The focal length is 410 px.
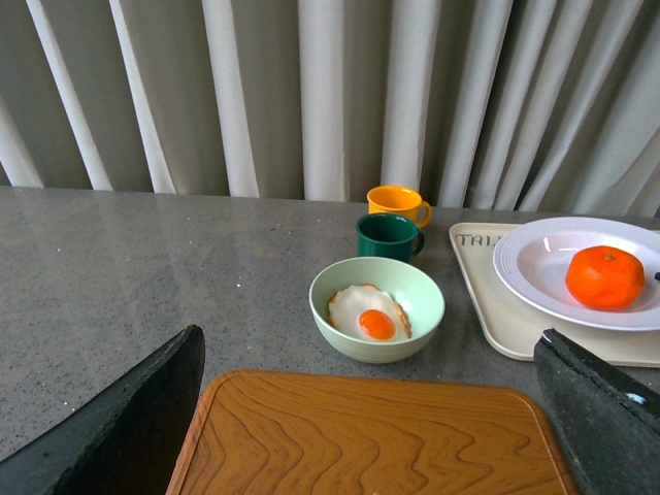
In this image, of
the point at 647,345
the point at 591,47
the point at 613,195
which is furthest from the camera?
the point at 613,195

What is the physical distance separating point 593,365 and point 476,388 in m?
0.310

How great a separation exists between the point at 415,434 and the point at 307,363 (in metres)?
0.121

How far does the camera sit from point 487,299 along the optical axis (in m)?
0.486

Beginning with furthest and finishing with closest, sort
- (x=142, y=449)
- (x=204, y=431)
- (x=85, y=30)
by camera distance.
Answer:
(x=85, y=30), (x=204, y=431), (x=142, y=449)

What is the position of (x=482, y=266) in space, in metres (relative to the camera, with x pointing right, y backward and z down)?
(0.201, -0.541, 0.017)

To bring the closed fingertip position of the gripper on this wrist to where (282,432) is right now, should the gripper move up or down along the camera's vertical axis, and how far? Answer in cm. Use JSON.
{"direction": "down", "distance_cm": 11.9}

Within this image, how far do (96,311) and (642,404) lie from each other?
1.646 ft

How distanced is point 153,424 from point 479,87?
0.612 meters

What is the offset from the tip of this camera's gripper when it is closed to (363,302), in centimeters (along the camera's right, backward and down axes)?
(2.7, -33.3, 3.1)

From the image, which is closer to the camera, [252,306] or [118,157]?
[252,306]

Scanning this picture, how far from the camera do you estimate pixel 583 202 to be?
2.230ft

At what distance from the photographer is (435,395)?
356 millimetres

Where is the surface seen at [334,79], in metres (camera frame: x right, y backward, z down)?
(0.007, -0.575, -0.243)

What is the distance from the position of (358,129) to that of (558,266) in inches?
13.67

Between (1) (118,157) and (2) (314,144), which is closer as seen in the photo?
(2) (314,144)

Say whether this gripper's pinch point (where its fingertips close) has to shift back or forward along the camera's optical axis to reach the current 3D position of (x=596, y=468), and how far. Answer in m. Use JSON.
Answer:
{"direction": "back", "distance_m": 0.023}

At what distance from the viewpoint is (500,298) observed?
0.486 metres

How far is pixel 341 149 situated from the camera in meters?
0.639

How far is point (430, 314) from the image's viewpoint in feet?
1.331

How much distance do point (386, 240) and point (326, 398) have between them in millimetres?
242

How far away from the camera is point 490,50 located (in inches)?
21.22

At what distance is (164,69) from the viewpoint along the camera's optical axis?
0.599m

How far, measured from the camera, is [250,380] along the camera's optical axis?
365 mm

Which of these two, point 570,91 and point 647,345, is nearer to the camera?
point 647,345

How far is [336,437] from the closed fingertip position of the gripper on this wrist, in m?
0.250

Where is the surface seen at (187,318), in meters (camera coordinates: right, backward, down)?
(-0.156, -0.451, 0.071)
